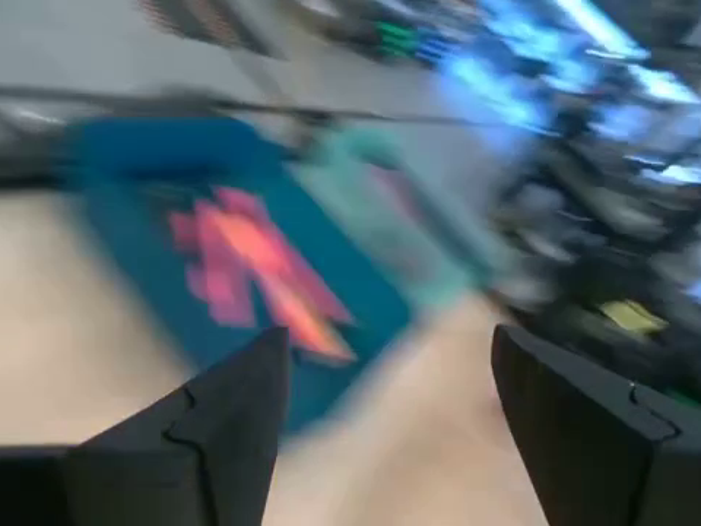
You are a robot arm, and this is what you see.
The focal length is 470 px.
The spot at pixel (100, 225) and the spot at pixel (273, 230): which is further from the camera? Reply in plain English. Farther: the spot at pixel (273, 230)
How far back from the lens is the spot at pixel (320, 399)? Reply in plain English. Close to 36.5 cm.
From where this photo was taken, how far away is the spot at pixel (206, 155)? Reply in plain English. 43.9 cm or so.
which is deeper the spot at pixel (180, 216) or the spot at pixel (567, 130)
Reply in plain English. The spot at pixel (567, 130).
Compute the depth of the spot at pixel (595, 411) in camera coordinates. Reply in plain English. Somewhere near 7.0 cm.
